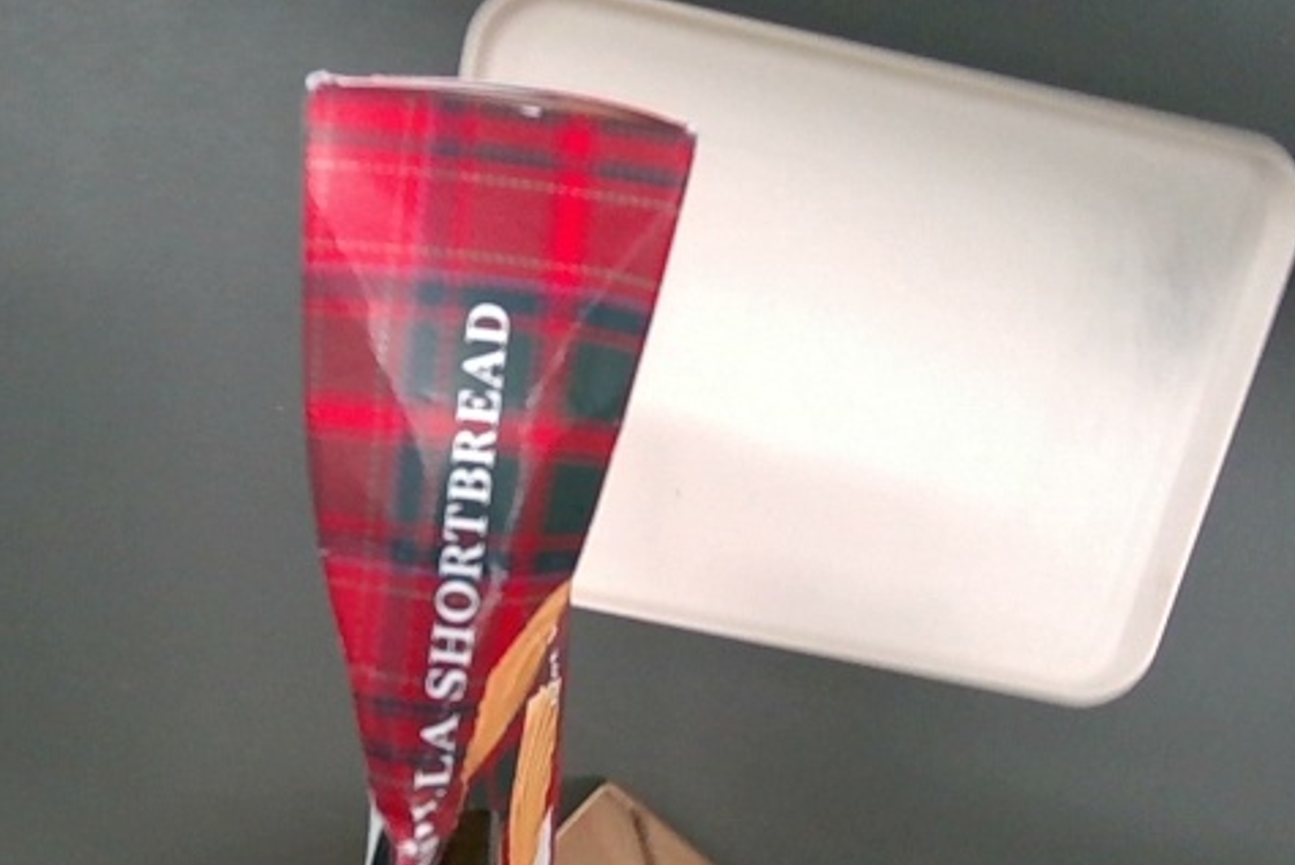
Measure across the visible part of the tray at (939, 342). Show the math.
Physical span ~ 27.1 cm
Edge pixels: (770, 645), (901, 56)
Span in pixels = sqrt((901 - 770)**2 + (645 - 56)**2) = 603 px
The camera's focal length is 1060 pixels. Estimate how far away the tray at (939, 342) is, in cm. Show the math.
Depth = focal length * physical span / span in pixels = 1060 * 27.1 / 603 = 47.6 cm
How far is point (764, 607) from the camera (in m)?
0.508
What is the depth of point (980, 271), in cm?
47.7
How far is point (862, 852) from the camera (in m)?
0.537
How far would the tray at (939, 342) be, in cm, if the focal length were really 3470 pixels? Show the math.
Depth = focal length * physical span / span in pixels = 3470 * 27.1 / 603 = 155.9 cm
